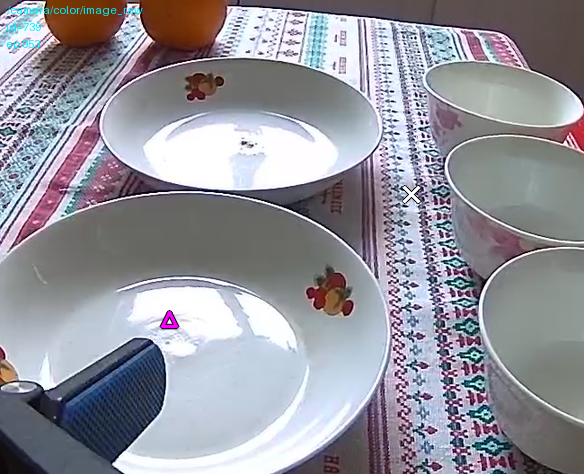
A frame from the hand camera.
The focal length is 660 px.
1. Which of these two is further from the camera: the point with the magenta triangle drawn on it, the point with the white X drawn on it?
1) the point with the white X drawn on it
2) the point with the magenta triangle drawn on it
1)
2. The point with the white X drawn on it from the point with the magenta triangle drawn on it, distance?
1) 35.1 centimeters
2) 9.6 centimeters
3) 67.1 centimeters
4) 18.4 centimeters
4)
